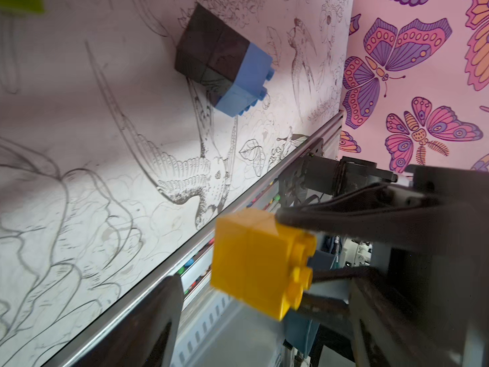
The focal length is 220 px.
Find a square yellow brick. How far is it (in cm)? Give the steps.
Pixel: (261, 271)
Edges: (215, 235), (310, 285)
Span in pixels = sqrt((310 - 215)**2 + (285 - 235)**2) = 107 px
Real span ~ 4.7 cm
Depth = focal length * real span / span in pixels = 220 * 4.7 / 107 = 9.7 cm
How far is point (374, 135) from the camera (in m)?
0.604
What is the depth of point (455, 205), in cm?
9.1
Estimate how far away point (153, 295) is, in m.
0.077
